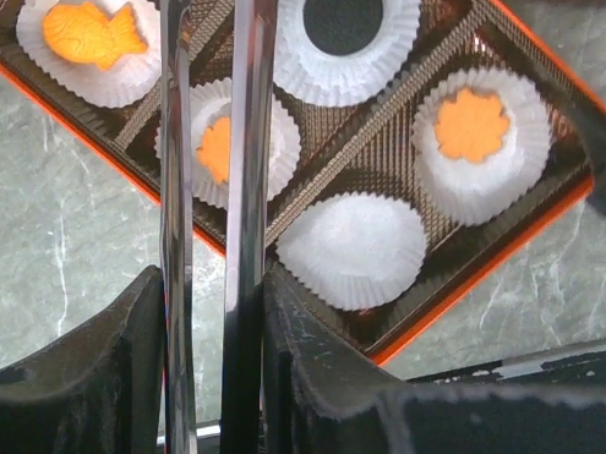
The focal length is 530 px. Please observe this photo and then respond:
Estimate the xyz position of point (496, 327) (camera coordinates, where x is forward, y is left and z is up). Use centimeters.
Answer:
(39.5, -13.6, -7.1)

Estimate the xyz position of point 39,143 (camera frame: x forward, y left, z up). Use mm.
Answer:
(352, 186, 59)

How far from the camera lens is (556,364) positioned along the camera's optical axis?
1.326 feet

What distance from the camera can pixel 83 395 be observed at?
0.061 meters

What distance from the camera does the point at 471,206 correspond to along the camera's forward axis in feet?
1.127

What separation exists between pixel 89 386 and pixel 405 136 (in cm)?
28.7

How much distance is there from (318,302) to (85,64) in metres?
0.219

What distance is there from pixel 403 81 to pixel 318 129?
0.056 m

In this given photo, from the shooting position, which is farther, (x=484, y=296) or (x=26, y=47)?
(x=484, y=296)

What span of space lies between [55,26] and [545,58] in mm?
282

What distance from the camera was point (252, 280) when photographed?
11.8 centimetres

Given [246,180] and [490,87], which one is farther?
[490,87]

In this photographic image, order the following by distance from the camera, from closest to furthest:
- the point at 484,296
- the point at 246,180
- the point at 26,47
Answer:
the point at 246,180, the point at 26,47, the point at 484,296

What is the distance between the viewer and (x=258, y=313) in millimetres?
118

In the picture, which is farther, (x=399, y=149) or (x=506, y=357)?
(x=506, y=357)

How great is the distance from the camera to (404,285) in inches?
14.06

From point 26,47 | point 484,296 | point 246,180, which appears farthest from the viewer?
point 484,296

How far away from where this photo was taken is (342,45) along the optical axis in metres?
0.312

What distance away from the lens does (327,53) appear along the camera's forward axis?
314 mm

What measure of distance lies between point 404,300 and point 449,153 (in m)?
0.098

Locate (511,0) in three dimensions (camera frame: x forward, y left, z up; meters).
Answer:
(0.317, -0.119, 0.131)

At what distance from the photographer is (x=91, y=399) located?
6.2cm

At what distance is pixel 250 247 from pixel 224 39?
0.228m
